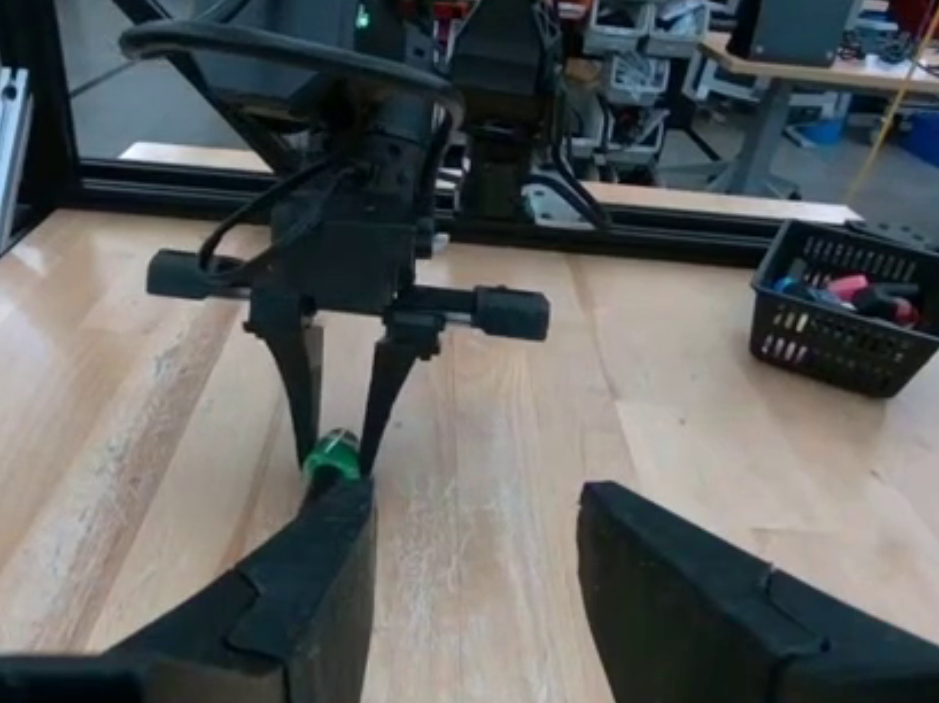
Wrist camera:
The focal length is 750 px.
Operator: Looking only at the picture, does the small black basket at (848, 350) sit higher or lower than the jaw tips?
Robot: higher
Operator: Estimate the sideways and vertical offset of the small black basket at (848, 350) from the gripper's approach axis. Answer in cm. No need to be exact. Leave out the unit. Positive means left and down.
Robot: -26, 8
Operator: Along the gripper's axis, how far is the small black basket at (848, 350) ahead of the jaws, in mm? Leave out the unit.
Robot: 326
